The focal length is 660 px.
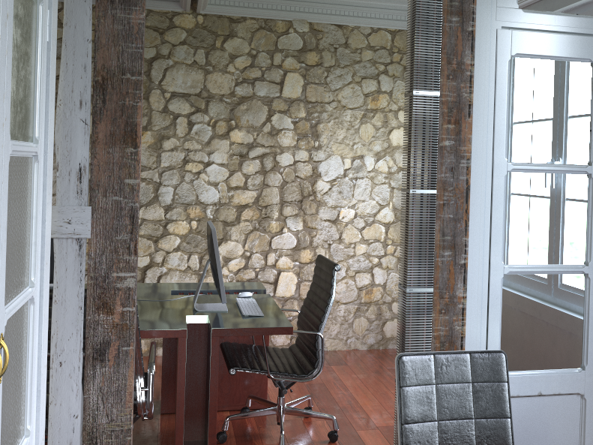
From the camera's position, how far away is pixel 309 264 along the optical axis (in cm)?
567

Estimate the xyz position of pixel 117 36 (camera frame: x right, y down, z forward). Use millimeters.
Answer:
(-676, -701, 2486)

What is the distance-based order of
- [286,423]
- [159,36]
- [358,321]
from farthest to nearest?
[358,321]
[159,36]
[286,423]

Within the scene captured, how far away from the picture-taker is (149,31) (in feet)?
17.2

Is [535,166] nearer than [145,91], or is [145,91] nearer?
[535,166]

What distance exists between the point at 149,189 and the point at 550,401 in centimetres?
353

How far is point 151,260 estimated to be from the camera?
5.43m

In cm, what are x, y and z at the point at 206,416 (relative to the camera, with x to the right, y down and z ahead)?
(-48, 102, 365)

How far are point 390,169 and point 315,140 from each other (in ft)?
2.32

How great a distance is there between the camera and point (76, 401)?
259 cm

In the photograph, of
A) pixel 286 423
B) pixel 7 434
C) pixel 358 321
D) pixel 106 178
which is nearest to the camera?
pixel 7 434

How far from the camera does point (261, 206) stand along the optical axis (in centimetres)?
555

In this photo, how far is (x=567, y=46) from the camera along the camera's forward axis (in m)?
2.73

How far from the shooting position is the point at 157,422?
164 inches

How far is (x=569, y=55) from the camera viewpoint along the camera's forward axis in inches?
108

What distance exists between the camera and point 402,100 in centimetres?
569

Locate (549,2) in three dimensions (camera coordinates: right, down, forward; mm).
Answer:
(1727, -1494, 4356)

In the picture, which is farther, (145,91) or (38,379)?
(145,91)

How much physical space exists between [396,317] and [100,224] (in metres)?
3.78

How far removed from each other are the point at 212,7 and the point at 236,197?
5.11ft

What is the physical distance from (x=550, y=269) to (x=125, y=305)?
1747mm

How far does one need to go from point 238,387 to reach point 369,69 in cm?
286

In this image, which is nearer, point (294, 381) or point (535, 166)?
point (535, 166)
